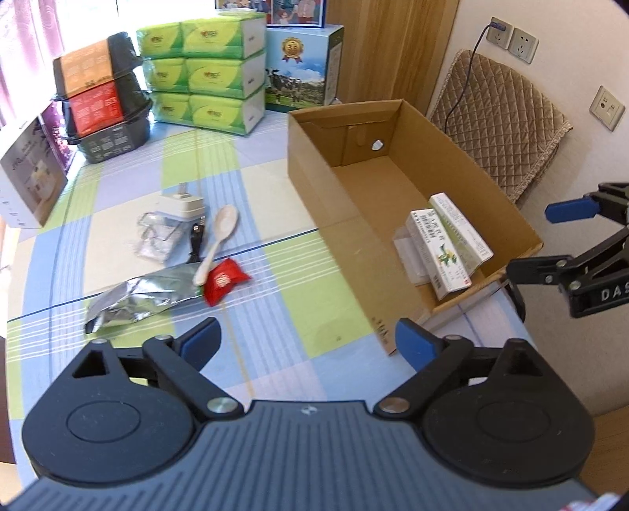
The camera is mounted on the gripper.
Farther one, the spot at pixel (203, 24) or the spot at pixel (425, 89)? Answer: the spot at pixel (425, 89)
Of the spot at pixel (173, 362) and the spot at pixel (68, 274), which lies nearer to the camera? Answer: the spot at pixel (173, 362)
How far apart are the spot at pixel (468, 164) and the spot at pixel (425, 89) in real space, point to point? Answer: around 69.8 cm
